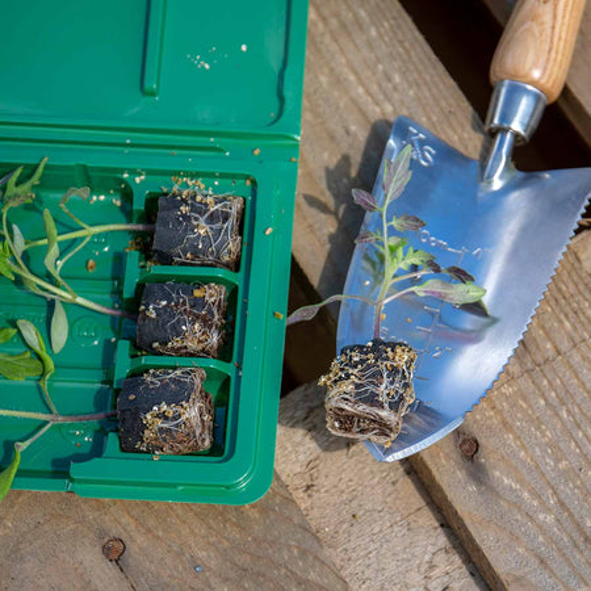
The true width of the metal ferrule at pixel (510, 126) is 1.7 cm.
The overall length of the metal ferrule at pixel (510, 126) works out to 3.7 cm.
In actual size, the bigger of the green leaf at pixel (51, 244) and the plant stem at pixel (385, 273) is the plant stem.
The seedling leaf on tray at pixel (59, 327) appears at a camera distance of 34.5 cm.
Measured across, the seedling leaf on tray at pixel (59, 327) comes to 0.5 cm.
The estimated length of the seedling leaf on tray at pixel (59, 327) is 1.7 cm.
